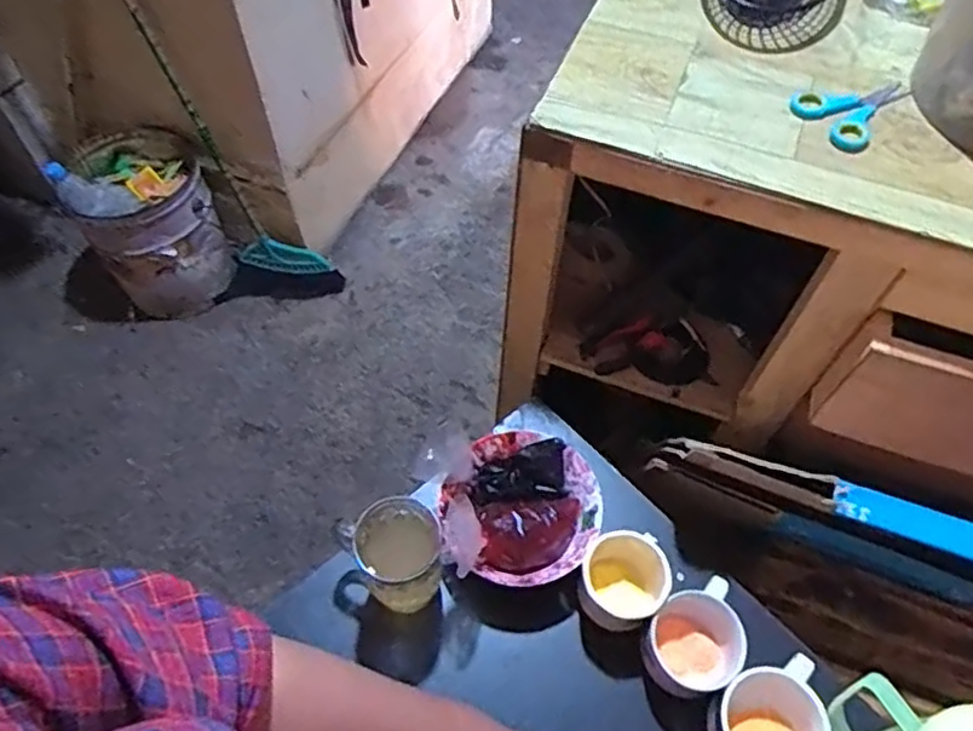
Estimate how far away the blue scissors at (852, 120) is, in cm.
64.4
